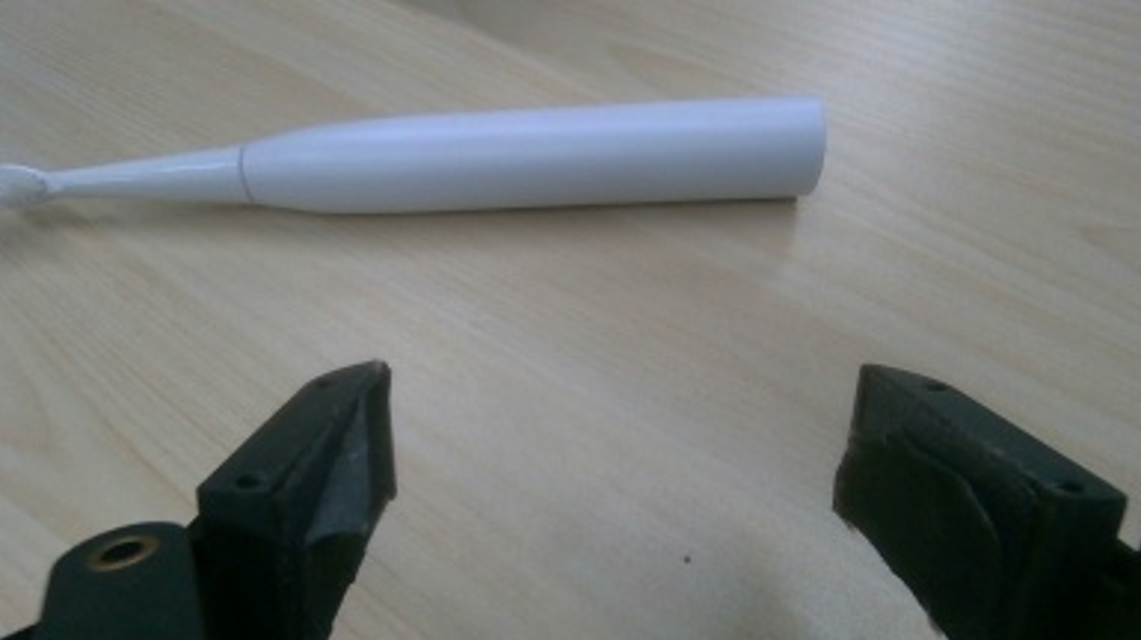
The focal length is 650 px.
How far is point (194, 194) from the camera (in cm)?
17.4
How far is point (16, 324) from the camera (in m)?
0.168
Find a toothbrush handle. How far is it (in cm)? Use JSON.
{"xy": [727, 149], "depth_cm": 16.3}
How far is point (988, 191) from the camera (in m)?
0.178
